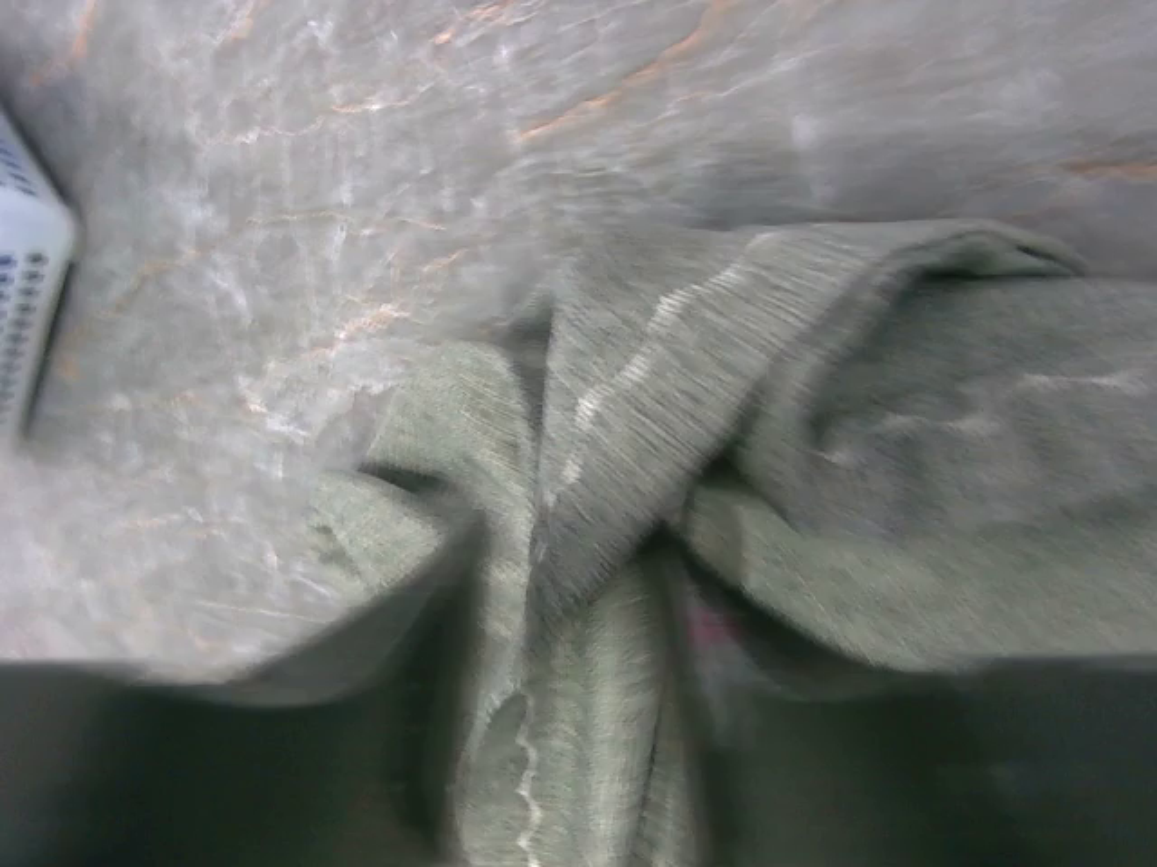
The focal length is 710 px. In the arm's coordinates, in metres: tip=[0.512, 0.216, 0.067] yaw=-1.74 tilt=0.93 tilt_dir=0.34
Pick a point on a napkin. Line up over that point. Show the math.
Napkin: pixel (615, 470)
Spot straight below the gripper: (566, 533)
Gap right in the image ≈ 0.016 m
Gap up in the image ≈ 0.015 m
Image right, in the arm's axes = (cos(yaw), sin(yaw)) = (cos(-1.74), sin(-1.74)) = (-0.168, -0.986)
Image up, in the arm's axes = (-sin(yaw), cos(yaw)) = (0.986, -0.168)
Move = gap right × image right + gap up × image up = 0.016 × (-0.168, -0.986) + 0.015 × (0.986, -0.168) = (0.012, -0.018) m
Target = tip + move = (0.512, 0.216) + (0.012, -0.018) = (0.524, 0.198) m
Length of the move = √(0.012² + (-0.018)²) = 0.022 m
Lined up before the move (within 0.02 m)? 0.022 ≥ 0.02, so no
